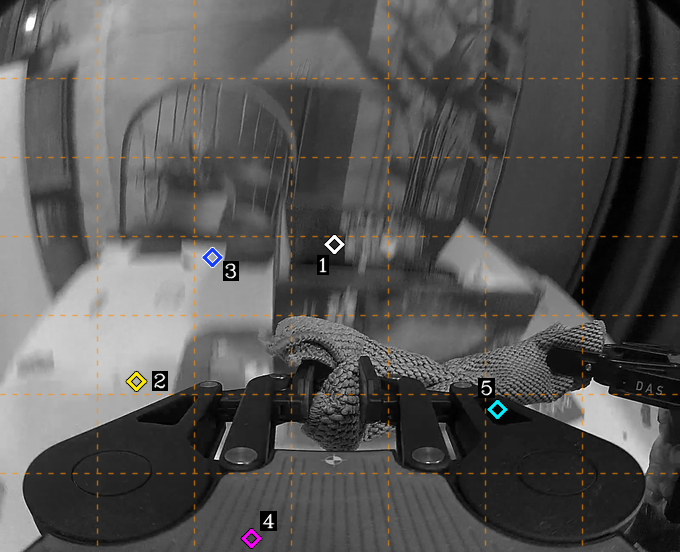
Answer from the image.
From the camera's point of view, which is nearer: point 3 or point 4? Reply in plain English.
Should be point 4.

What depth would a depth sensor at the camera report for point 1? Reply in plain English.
Close to 49.5 cm.

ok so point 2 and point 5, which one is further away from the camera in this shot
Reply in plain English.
Point 2 is farther.

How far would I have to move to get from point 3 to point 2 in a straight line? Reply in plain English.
I'd say 30.0 cm.

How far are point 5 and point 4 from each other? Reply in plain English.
roughly 7.4 cm

